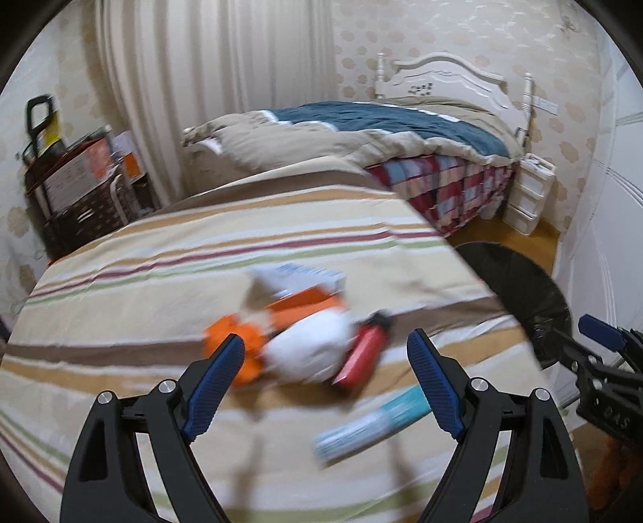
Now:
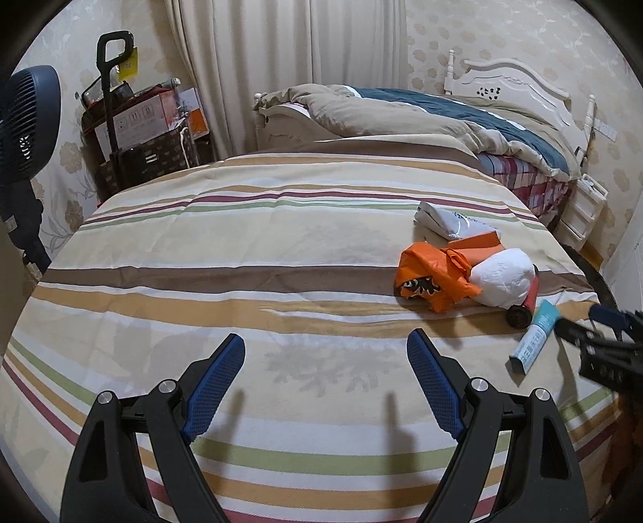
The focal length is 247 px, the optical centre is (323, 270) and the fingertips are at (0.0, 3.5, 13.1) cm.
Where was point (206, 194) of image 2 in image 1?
[105, 269]
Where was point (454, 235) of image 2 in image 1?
[277, 294]
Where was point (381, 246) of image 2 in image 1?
[208, 316]
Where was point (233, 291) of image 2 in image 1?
[107, 366]
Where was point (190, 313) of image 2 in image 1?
[86, 384]
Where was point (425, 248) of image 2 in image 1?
[224, 323]
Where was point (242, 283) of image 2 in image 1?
[113, 359]
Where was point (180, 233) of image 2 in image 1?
[83, 312]
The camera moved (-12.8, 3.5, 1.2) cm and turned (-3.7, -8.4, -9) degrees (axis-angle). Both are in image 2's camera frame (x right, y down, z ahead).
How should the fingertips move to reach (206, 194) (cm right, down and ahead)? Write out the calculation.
Match in image 1: (105, 269)
Lens distortion: too large to triangulate
Estimated depth ≈ 29.8 cm
Right of the camera ≈ -15.8 cm
Down from the camera ≈ -10.3 cm
Offset = (right, down, depth) - fingertips = (-15.8, -10.3, 29.8) - (0.0, 3.5, 13.1) = (-15.8, -13.8, 16.7) cm
Would closing now pinch that exact spot? no
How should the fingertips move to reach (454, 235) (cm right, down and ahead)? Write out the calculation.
Match in image 1: (277, 294)
Lens distortion: too large to triangulate
Estimated depth ≈ 20.3 cm
Right of the camera ≈ 12.1 cm
Down from the camera ≈ -3.2 cm
Offset = (right, down, depth) - fingertips = (12.1, -3.2, 20.3) - (0.0, 3.5, 13.1) = (12.1, -6.7, 7.2) cm
Would closing now pinch that exact spot? no
